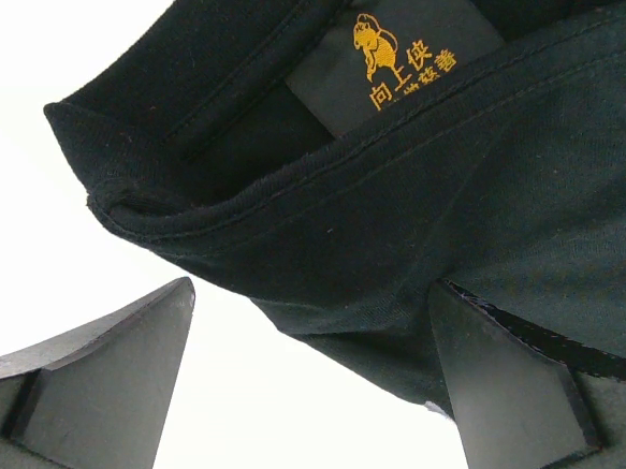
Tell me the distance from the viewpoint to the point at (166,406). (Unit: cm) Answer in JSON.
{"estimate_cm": 11.9}

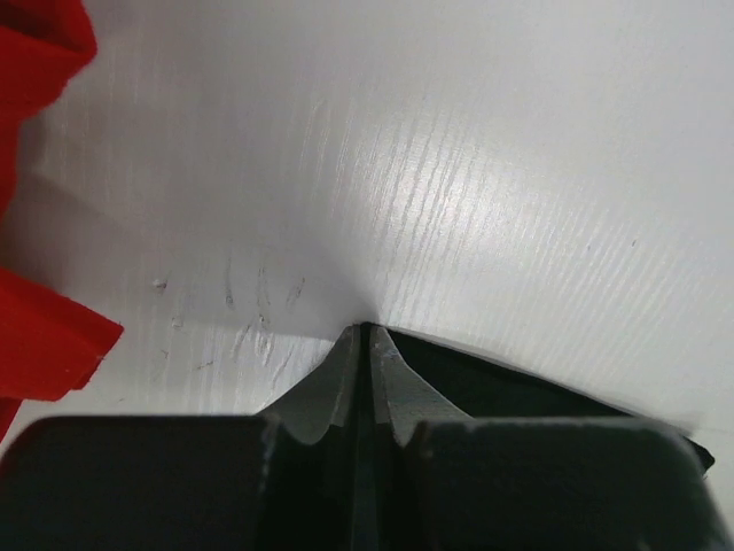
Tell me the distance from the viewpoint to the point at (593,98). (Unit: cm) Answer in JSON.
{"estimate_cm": 12.9}

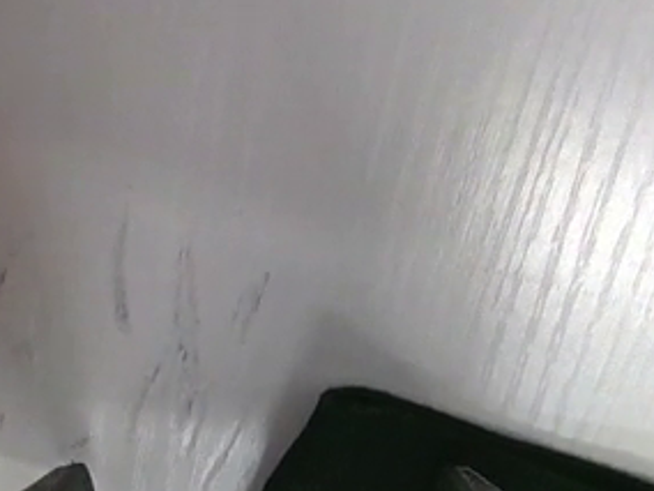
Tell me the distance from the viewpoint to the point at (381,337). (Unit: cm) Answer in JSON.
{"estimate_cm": 14.5}

